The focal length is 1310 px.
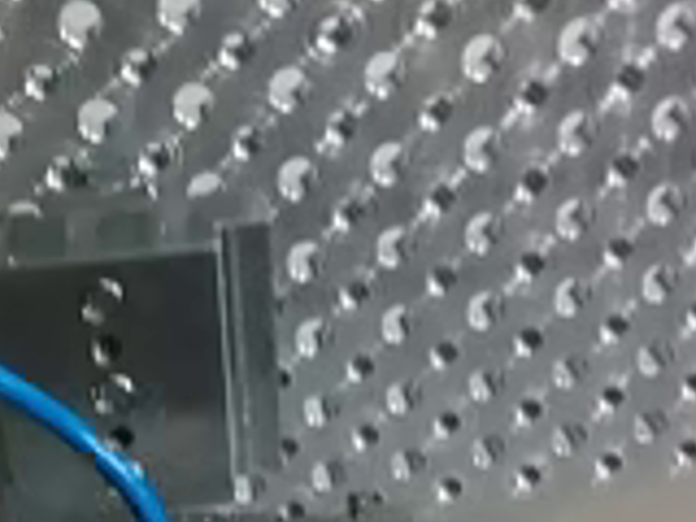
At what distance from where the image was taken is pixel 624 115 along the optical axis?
293 mm

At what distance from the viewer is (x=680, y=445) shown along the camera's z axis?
0.339m

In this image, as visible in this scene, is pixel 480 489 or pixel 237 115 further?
pixel 480 489

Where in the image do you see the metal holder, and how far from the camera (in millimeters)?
(132, 337), 165 millimeters

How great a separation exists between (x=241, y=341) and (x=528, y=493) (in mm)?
181

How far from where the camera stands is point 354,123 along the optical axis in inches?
11.11

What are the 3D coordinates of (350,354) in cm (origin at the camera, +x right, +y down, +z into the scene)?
(0.1, 2.2, 30.8)

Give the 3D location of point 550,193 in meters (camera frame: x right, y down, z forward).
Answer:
(0.044, -0.014, 0.298)

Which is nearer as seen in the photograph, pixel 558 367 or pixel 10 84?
pixel 10 84

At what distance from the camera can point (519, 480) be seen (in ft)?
1.107

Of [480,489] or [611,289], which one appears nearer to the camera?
[611,289]

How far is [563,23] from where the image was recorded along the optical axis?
280 mm

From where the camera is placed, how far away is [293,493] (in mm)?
326

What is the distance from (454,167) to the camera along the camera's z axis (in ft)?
0.955

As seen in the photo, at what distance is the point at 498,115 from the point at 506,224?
2.6cm

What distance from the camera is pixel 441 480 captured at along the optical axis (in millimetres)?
331

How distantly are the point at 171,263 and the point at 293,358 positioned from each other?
147 millimetres
